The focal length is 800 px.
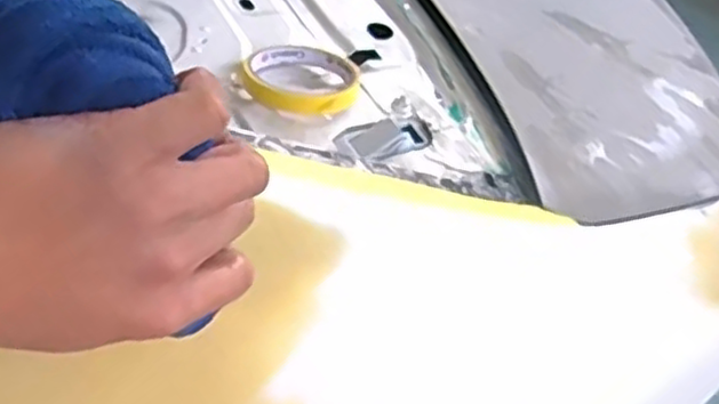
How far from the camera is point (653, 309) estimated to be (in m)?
0.617

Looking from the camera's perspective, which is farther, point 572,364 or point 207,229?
point 572,364

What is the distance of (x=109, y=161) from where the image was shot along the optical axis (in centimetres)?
24.9

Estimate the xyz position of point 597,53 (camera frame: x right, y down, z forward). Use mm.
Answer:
(224, -142, 779)

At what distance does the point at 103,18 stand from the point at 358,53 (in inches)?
16.62

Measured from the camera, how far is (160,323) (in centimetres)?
28.3

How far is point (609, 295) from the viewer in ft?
1.951

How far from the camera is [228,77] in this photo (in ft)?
1.943

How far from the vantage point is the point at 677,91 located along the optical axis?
2.638ft

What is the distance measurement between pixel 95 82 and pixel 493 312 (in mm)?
336

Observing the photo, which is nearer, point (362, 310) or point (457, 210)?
point (362, 310)

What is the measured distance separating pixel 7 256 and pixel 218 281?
86mm

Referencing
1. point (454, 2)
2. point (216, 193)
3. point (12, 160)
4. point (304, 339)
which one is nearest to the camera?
point (12, 160)

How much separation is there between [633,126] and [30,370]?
0.563m

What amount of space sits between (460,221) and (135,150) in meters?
0.286

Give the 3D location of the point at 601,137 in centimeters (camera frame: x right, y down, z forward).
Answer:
(20.0, -5.4, 68.3)

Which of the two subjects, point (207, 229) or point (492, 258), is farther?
point (492, 258)

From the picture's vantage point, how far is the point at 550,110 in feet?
2.206

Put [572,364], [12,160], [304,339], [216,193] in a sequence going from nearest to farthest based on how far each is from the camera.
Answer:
1. [12,160]
2. [216,193]
3. [304,339]
4. [572,364]

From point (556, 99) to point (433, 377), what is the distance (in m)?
0.306

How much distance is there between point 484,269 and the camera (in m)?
0.519

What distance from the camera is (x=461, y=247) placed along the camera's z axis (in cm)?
50.4

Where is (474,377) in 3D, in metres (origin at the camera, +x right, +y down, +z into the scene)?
(0.071, 0.108, 0.502)
